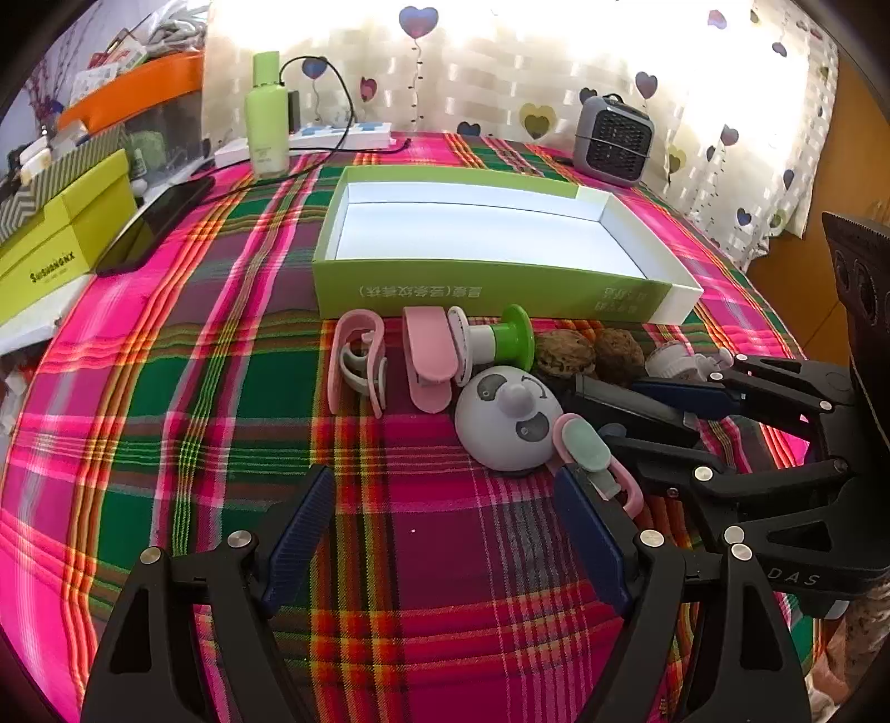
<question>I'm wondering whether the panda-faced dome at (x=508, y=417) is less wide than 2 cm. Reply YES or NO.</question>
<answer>NO.</answer>
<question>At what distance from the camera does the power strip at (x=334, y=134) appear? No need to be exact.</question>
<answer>34 cm.</answer>
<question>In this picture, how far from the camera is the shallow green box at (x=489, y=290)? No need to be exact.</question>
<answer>16 cm.</answer>
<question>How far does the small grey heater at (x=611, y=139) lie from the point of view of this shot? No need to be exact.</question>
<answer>35 cm.</answer>
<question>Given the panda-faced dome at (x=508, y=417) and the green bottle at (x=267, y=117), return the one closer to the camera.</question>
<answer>The panda-faced dome.</answer>
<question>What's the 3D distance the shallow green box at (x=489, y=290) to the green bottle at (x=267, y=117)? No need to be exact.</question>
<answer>31 cm.</answer>
